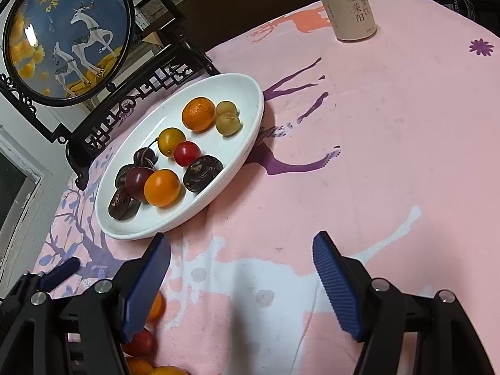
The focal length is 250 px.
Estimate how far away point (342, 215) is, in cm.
16.2
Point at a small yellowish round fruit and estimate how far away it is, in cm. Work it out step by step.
Position in the image: (227, 123)
Endpoints: (217, 129), (239, 118)
Apparent size = √((239 − 217)² + (129 − 118)²) = 25 px
Actual size ≈ 2.6 cm
Distance = focal length × actual size / apparent size = 250 × 2.6 / 25 = 26.0 cm
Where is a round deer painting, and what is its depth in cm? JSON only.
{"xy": [68, 25], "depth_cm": 33.1}
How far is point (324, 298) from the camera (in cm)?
13.3
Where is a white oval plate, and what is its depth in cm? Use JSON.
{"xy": [241, 89], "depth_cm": 30.0}
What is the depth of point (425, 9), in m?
0.24
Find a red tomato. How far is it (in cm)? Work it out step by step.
Position in the image: (187, 151)
Endpoints: (175, 161), (195, 144)
Apparent size = √((195 − 175)² + (161 − 144)²) = 26 px
Actual size ≈ 2.9 cm
Distance = focal length × actual size / apparent size = 250 × 2.9 / 26 = 27.9 cm
